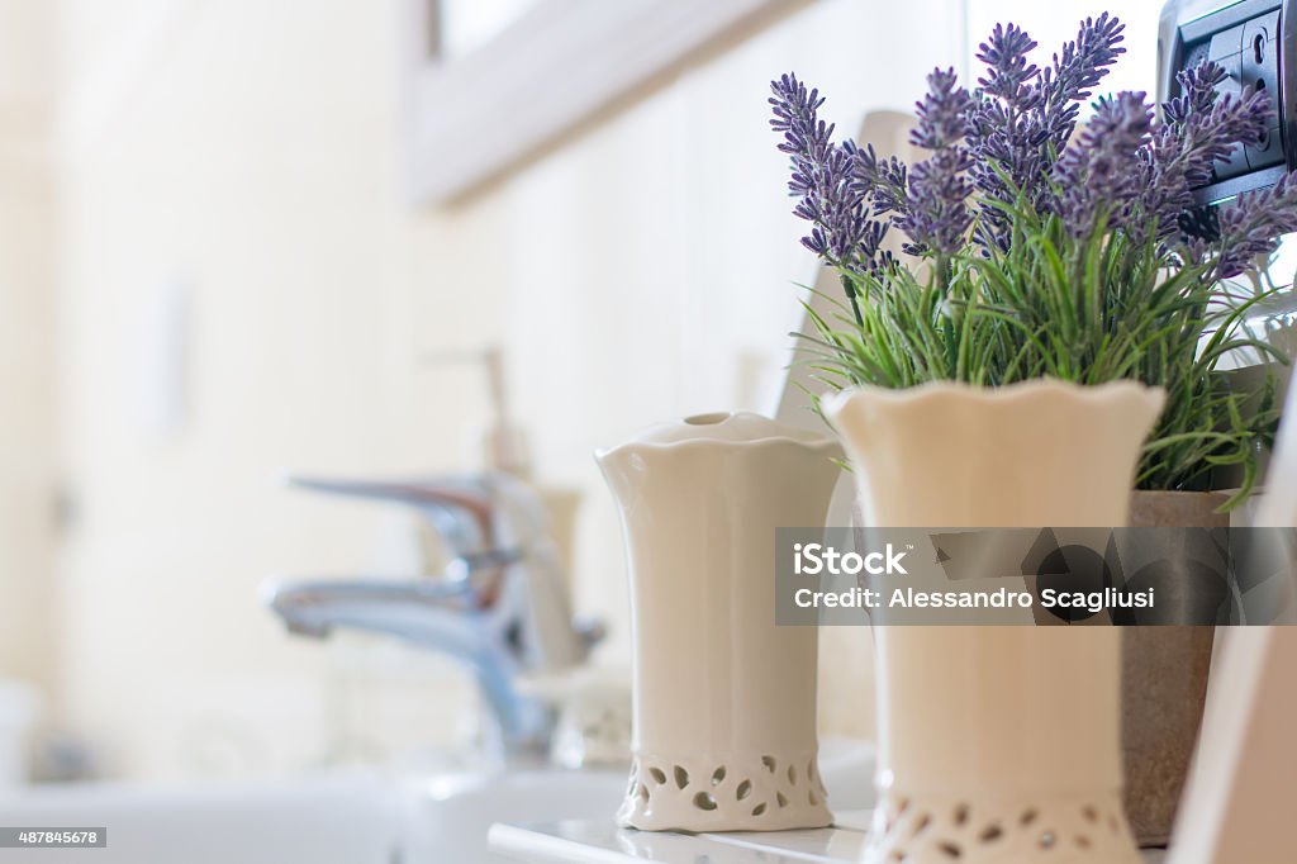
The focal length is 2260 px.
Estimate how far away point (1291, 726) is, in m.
0.491
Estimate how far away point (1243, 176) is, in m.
0.662
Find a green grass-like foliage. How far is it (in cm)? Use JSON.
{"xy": [1064, 337], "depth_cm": 55.6}
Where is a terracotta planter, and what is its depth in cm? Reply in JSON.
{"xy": [1164, 682], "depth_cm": 56.5}
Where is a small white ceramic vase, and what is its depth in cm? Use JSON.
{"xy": [718, 623], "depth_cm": 63.3}
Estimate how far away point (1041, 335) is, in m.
0.568
